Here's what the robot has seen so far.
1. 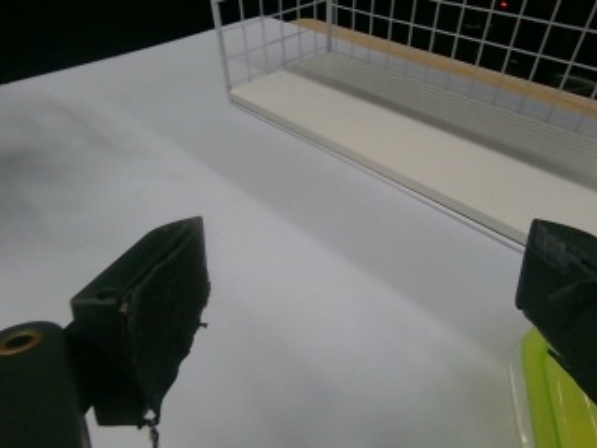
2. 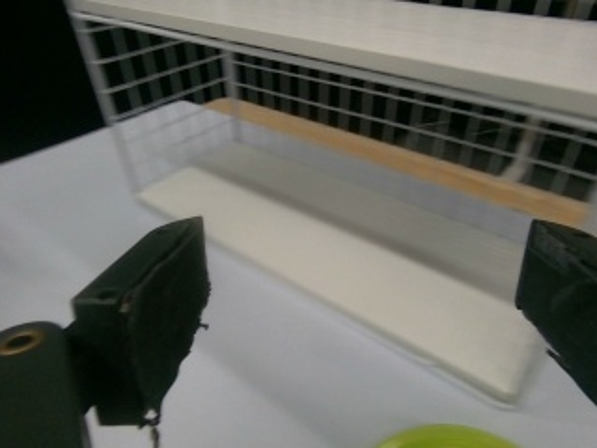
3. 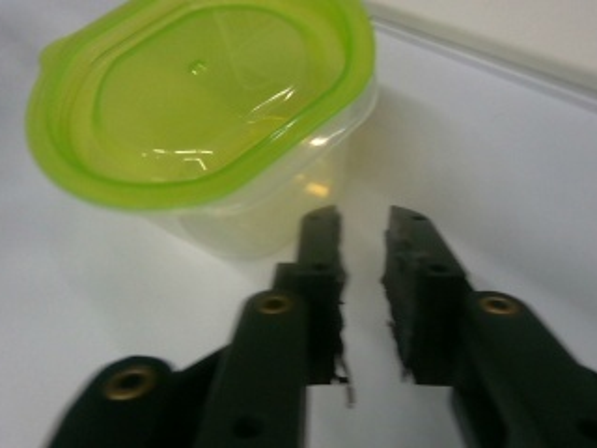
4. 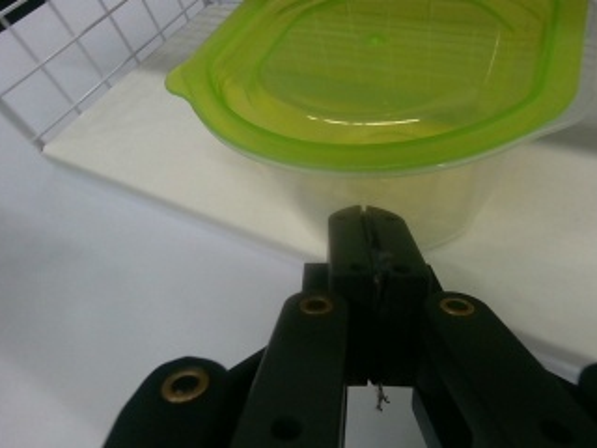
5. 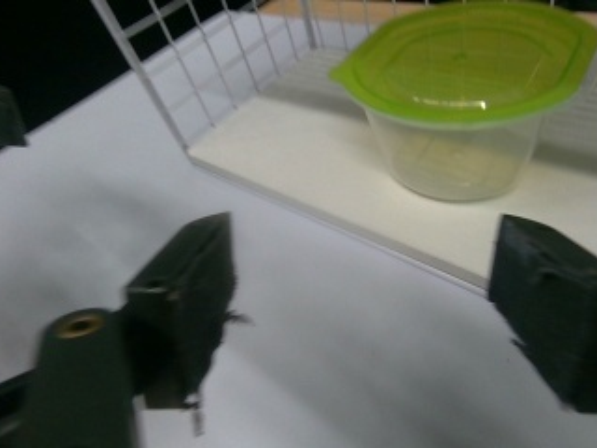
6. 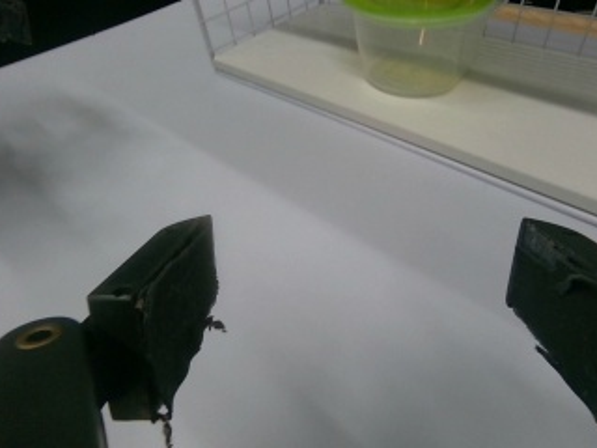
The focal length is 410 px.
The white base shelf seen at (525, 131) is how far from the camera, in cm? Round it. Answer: I'd estimate 24 cm.
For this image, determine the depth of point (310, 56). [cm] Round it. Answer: Point (310, 56) sits about 35 cm away.
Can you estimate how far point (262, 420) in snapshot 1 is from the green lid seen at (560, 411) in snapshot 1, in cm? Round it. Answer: 14 cm
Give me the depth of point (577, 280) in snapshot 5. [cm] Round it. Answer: Approximately 6 cm.
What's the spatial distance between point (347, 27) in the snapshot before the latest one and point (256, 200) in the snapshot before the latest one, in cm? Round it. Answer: It comes to 22 cm.
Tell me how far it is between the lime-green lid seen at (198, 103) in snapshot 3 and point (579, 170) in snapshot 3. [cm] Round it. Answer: 14 cm or so.
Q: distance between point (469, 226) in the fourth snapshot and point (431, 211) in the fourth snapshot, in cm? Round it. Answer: Somewhere around 2 cm.
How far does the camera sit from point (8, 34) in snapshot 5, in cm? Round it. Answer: Close to 42 cm.
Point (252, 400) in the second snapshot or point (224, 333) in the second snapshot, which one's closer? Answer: The closer one is point (252, 400) in the second snapshot.
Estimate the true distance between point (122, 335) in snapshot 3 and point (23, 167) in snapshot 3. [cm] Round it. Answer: About 12 cm.
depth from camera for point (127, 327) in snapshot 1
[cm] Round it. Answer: The depth is 7 cm.
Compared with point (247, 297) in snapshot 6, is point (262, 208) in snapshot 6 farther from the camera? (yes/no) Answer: Yes.
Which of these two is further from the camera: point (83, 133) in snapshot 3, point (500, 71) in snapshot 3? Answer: Point (500, 71) in snapshot 3 is more distant.
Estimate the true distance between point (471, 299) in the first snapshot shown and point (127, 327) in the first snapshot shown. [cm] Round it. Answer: They're about 21 cm apart.
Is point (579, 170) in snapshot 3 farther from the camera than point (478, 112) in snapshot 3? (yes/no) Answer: No.
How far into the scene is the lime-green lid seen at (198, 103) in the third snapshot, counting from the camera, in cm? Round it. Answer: The camera is 15 cm from the lime-green lid seen at (198, 103) in the third snapshot.
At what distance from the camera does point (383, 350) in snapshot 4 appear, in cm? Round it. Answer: The depth is 8 cm.
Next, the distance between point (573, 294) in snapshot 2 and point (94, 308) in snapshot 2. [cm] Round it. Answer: My estimate is 8 cm.
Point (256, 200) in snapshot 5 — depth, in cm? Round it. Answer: 26 cm from the camera.
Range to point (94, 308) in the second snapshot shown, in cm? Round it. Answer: Roughly 6 cm.
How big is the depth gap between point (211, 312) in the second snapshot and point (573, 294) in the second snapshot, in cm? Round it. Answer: The gap is 26 cm.
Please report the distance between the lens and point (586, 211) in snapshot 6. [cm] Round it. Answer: About 21 cm from the camera.
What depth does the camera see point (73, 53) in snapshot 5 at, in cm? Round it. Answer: That's 47 cm.
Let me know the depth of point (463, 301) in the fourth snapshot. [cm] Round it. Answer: I'd say 7 cm.
